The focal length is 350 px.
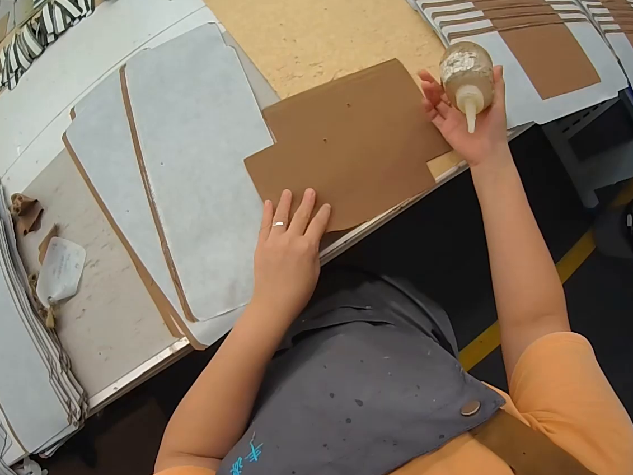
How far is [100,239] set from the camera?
42.0 cm

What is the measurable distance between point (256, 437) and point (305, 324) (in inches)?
8.30

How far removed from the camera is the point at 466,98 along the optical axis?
0.315m

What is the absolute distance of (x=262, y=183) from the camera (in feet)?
1.385

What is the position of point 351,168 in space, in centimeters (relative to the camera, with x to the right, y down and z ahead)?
(4.3, -8.5, 41.9)

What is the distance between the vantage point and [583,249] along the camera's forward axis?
106.7 centimetres

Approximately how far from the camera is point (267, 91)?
437mm

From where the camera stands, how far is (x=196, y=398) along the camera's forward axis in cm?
31.3

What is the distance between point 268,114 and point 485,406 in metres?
0.406

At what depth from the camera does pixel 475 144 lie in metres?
0.358

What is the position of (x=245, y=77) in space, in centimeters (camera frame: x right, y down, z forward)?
(-9.8, -22.3, 43.6)

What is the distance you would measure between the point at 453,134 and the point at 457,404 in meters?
0.303

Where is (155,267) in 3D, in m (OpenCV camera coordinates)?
(-0.208, 0.037, 0.411)

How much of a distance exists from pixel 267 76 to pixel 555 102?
0.451 m

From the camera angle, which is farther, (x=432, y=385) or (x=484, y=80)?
(x=484, y=80)

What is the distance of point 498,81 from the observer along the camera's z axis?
0.333 meters

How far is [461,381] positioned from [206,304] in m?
0.301

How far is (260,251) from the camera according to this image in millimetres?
371

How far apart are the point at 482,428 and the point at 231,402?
9.17 inches
